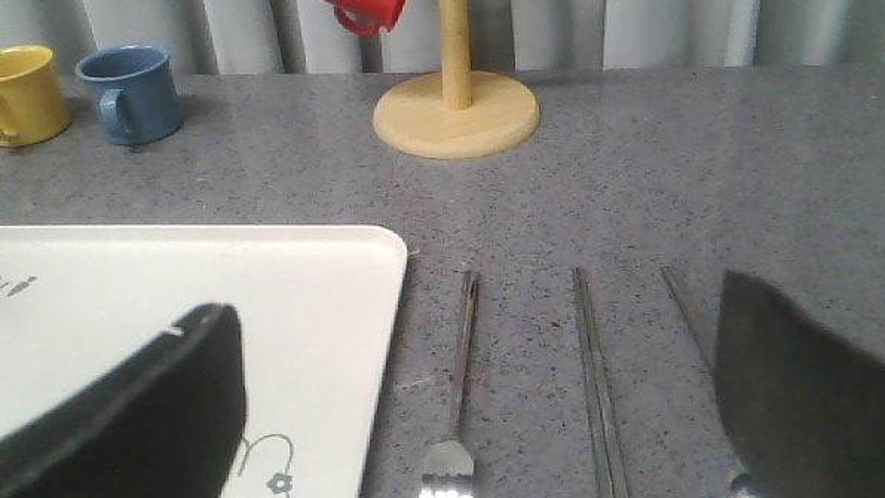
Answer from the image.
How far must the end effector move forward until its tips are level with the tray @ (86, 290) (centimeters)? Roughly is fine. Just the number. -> 31
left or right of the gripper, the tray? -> left
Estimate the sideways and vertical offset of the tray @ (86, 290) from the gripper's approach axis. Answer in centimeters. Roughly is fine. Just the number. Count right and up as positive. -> [-25, -18]
